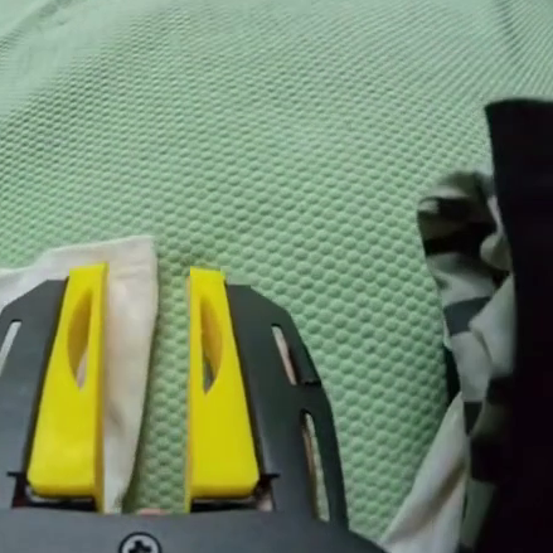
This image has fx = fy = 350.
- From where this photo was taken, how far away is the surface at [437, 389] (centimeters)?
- 16.6 cm.
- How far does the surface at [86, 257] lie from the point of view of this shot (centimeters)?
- 16.5 cm.
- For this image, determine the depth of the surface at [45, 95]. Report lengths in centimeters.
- 20.9 cm.
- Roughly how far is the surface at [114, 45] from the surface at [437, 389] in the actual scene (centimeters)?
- 32.0 cm.
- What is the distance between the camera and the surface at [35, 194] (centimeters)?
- 18.3 cm.
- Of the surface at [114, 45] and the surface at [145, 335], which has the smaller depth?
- The surface at [145, 335].
